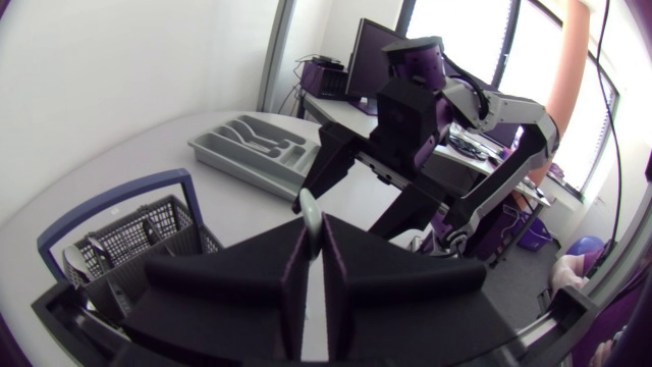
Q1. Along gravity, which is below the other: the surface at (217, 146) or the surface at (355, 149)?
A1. It's the surface at (217, 146).

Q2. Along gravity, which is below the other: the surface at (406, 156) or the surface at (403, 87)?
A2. The surface at (406, 156) is lower.

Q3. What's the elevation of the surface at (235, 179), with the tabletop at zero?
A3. It's 0.000 meters up.

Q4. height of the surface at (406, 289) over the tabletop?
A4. Its height is 0.329 meters.

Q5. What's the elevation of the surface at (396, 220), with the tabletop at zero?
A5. It's 0.258 meters up.

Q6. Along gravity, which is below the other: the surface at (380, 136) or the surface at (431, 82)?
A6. The surface at (380, 136) is lower.

